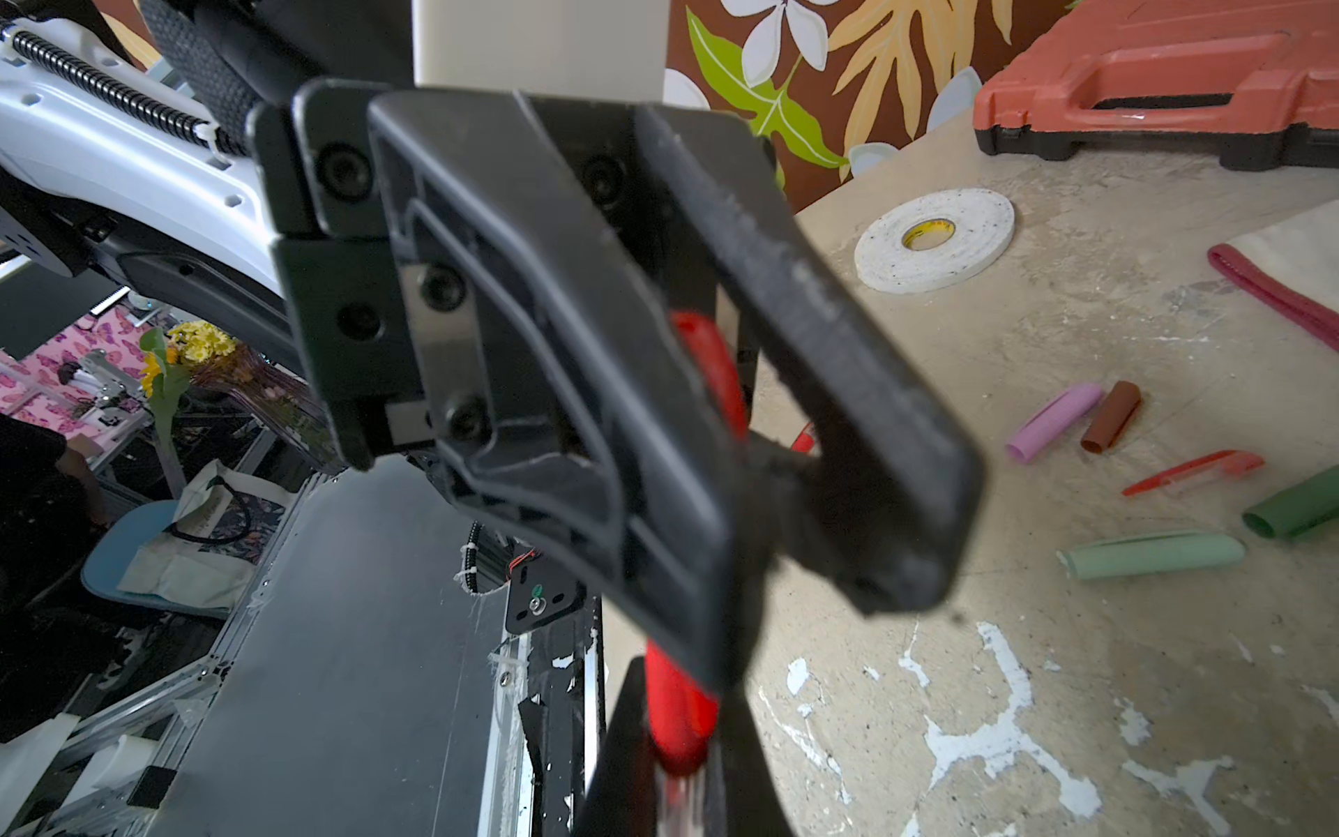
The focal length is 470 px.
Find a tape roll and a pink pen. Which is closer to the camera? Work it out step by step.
Tape roll: pixel (969, 216), depth ≈ 39.5 cm
Pink pen: pixel (1081, 396), depth ≈ 26.4 cm
Compare the depths: 26.4 < 39.5
Answer: pink pen
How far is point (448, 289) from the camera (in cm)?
7.4
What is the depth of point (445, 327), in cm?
7.6
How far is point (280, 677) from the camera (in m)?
0.499
